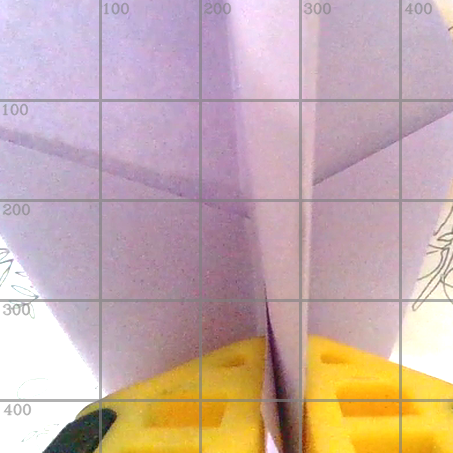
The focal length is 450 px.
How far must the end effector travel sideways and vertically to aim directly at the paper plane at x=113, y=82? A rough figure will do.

left: 31 mm / up: 54 mm

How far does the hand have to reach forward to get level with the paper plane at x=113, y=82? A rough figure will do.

13 mm

